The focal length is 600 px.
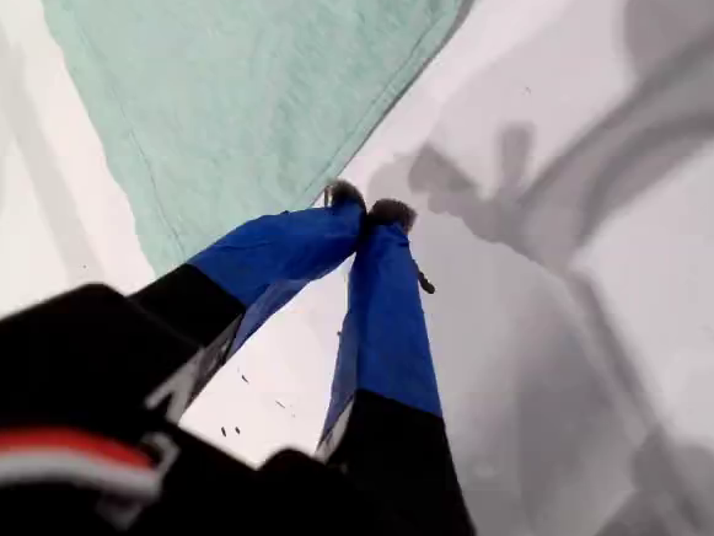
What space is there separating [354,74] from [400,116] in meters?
0.02

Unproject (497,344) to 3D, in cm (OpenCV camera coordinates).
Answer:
(4.8, 2.7, 20.8)

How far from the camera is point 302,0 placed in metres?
0.23

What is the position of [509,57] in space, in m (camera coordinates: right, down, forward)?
(0.048, -0.067, 0.192)

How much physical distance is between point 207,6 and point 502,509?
24.1 centimetres

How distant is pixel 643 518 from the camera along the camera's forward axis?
184 mm

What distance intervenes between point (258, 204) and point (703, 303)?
0.579ft

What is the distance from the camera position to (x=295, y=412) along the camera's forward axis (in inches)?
10.94

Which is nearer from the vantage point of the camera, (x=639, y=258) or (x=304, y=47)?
(x=639, y=258)

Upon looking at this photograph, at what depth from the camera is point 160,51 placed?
0.992ft

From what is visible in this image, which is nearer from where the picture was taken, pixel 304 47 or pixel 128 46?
pixel 304 47

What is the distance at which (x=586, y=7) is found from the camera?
0.576 ft

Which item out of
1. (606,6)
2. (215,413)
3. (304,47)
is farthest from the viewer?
(215,413)

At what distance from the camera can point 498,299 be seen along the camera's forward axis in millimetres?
205

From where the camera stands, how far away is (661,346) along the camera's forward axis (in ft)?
0.57

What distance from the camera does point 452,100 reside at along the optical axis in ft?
0.68

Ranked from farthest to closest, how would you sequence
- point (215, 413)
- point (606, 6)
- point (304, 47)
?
point (215, 413)
point (304, 47)
point (606, 6)

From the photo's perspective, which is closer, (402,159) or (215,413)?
(402,159)

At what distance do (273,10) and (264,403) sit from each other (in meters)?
0.17

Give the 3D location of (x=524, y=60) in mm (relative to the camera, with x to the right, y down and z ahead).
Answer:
(52, -65, 189)

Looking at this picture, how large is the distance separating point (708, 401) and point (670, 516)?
38 millimetres

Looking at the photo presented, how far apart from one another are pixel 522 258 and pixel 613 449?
0.214ft

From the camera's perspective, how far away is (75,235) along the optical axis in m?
0.40
